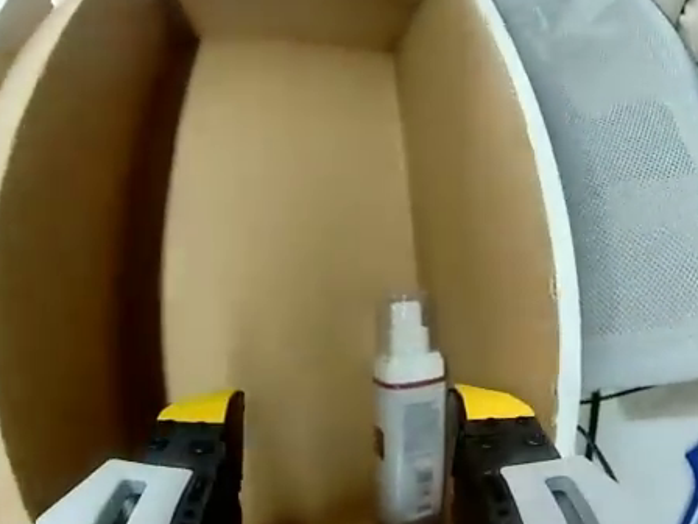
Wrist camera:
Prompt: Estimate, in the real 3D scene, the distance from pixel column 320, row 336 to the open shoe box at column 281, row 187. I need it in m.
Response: 0.073 m

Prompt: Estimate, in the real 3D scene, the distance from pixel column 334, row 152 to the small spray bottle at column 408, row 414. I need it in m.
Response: 0.131 m

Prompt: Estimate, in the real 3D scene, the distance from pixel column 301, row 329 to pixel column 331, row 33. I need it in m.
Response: 0.172 m

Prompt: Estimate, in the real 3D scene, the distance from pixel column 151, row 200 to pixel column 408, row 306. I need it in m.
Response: 0.129 m

